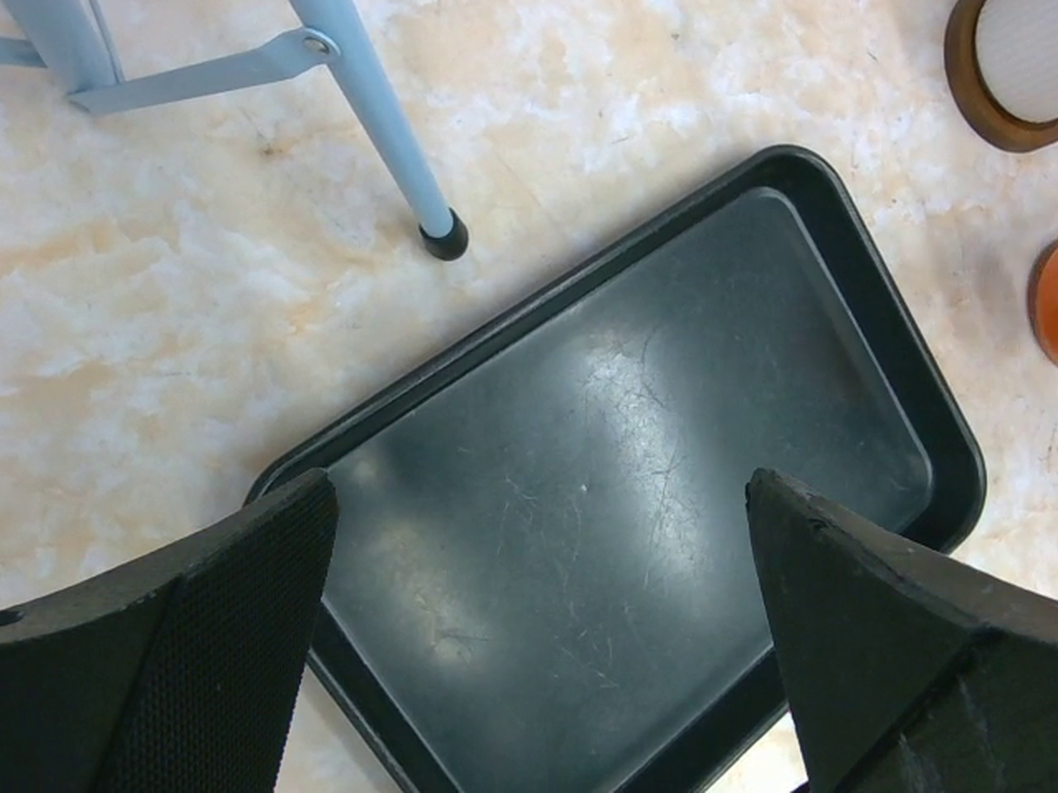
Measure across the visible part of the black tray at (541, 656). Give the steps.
True size ≈ 23.9 cm
Opposite edges: (506, 314), (769, 725)
Size in the image = √((769 − 506)² + (725 − 314)²) = 488 px
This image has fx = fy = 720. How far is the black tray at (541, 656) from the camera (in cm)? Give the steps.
Distance = focal length × true size ÷ size in the image = 720 × 23.9 ÷ 488 = 35.3 cm
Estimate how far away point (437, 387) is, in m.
0.321
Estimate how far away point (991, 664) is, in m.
0.068
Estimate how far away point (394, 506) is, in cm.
31.7
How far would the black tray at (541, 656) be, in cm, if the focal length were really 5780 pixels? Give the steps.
Distance = focal length × true size ÷ size in the image = 5780 × 23.9 ÷ 488 = 283.1 cm
